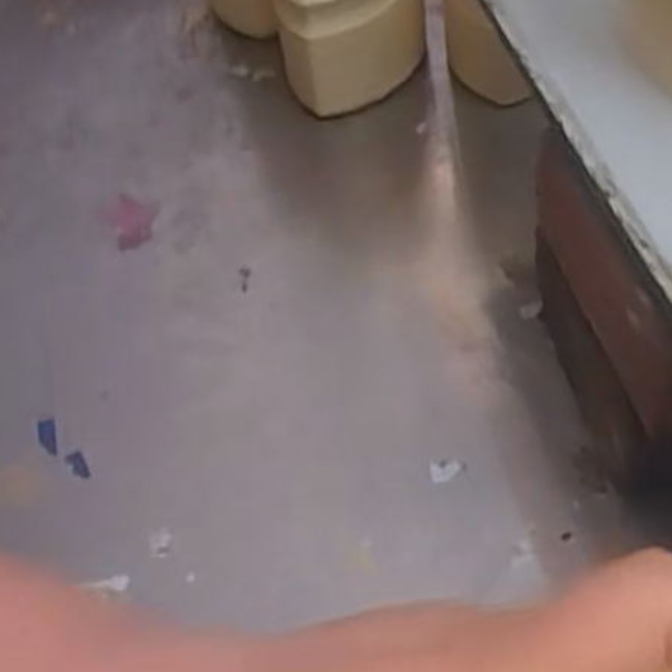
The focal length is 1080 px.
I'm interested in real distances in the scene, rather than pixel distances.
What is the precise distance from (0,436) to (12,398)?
0.018m

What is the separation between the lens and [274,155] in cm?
56.2

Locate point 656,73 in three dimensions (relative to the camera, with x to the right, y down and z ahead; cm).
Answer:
(11.7, -9.6, 38.4)

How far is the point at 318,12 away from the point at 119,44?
154 millimetres

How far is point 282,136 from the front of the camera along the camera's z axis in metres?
0.569

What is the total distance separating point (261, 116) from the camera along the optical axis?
0.581m

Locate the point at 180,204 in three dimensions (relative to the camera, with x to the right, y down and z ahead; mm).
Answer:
(-78, -67, 544)

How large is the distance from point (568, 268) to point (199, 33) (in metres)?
0.320

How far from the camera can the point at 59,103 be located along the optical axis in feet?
1.954

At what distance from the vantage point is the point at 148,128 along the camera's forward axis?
0.579 m

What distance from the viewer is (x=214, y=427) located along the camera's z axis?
18.34 inches

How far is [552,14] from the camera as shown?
1.368 feet

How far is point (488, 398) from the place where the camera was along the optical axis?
1.521ft

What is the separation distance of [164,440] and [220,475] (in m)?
0.029

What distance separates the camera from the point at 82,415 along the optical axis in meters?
0.476

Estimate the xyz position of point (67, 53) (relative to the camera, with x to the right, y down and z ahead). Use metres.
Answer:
(-0.156, -0.164, 0.621)

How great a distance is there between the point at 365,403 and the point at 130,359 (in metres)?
0.108
